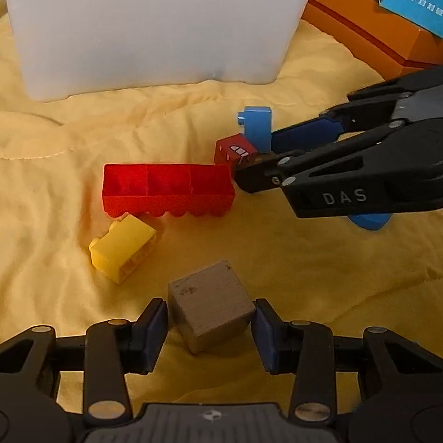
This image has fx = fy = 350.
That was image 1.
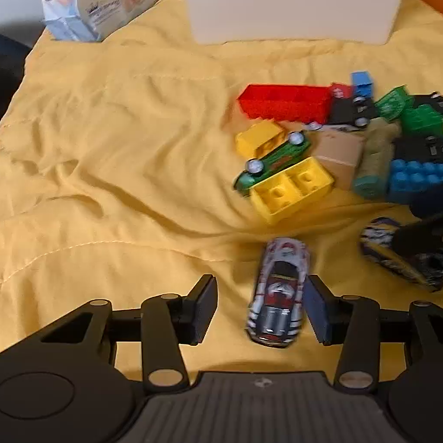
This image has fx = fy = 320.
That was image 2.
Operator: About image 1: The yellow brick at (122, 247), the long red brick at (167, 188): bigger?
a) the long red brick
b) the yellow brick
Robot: a) the long red brick
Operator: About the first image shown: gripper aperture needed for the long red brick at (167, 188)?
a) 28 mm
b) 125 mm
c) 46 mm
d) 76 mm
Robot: a) 28 mm
